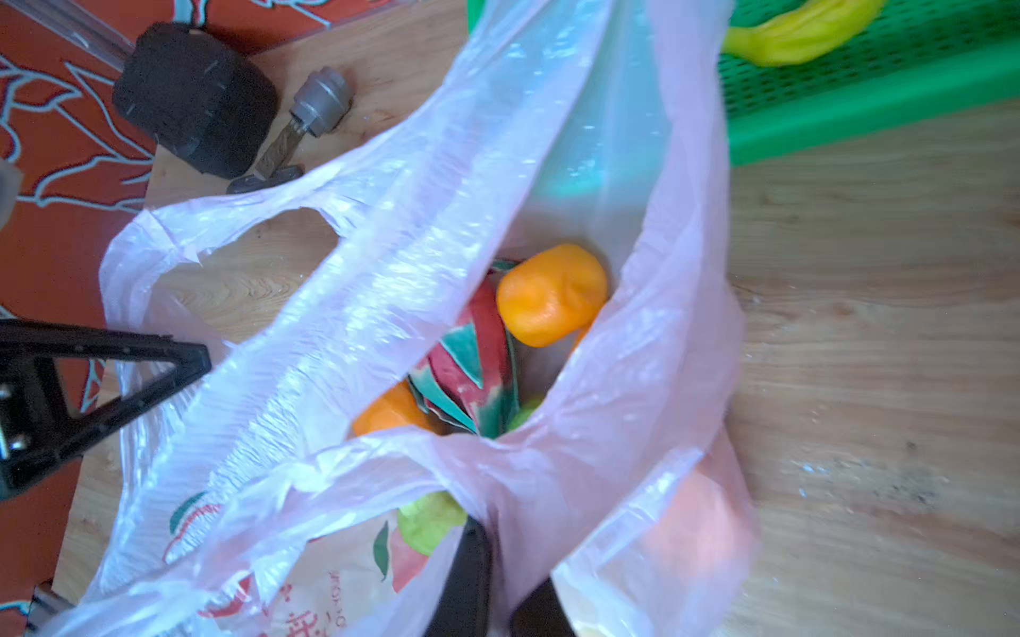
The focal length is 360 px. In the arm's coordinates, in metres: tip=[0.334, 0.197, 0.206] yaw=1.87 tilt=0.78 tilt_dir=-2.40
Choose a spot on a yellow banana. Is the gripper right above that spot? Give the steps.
Yellow banana: at (802, 34)
Going straight down, the gripper lands at: (592, 434)
Gap right in the image ≈ 0.154 m
Gap up in the image ≈ 0.241 m
Image right, in the arm's axes = (cos(yaw), sin(yaw)) = (cos(1.87), sin(1.87)) = (-0.295, 0.956)
Image up, in the arm's axes = (-sin(yaw), cos(yaw)) = (-0.956, -0.295)
Move = gap right · image right + gap up · image up = 0.154 · (-0.295, 0.956) + 0.241 · (-0.956, -0.295) = (-0.276, 0.076) m
Target = tip + move = (0.334, 0.197) + (-0.276, 0.076) = (0.058, 0.273) m
Length of the move = √((-0.276)² + 0.076²) = 0.286 m
Lined up (within 0.02 m)? 0.286 ≥ 0.02, so no
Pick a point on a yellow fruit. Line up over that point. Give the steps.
Yellow fruit: at (554, 293)
Going straight down, the gripper lands at: (592, 434)
Gap right in the image ≈ -0.009 m
Gap up in the image ≈ 0.086 m
Image right, in the arm's axes = (cos(yaw), sin(yaw)) = (cos(1.87), sin(1.87)) = (-0.295, 0.956)
Image up, in the arm's axes = (-sin(yaw), cos(yaw)) = (-0.956, -0.295)
Move = gap right · image right + gap up · image up = -0.009 · (-0.295, 0.956) + 0.086 · (-0.956, -0.295) = (-0.080, -0.034) m
Target = tip + move = (0.334, 0.197) + (-0.080, -0.034) = (0.254, 0.163) m
Length of the move = √((-0.080)² + (-0.034)²) = 0.087 m
Lined up before the move (within 0.02 m)? 0.087 ≥ 0.02, so no
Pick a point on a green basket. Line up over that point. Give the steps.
Green basket: at (869, 87)
Going straight down, the gripper lands at: (592, 434)
Gap right in the image ≈ 0.143 m
Gap up in the image ≈ 0.152 m
Image right, in the arm's axes = (cos(yaw), sin(yaw)) = (cos(1.87), sin(1.87)) = (-0.295, 0.956)
Image up, in the arm's axes = (-sin(yaw), cos(yaw)) = (-0.956, -0.295)
Move = gap right · image right + gap up · image up = 0.143 · (-0.295, 0.956) + 0.152 · (-0.956, -0.295) = (-0.187, 0.092) m
Target = tip + move = (0.334, 0.197) + (-0.187, 0.092) = (0.147, 0.289) m
Length of the move = √((-0.187)² + 0.092²) = 0.208 m
Lined up before the move (within 0.02 m)? 0.208 ≥ 0.02, so no
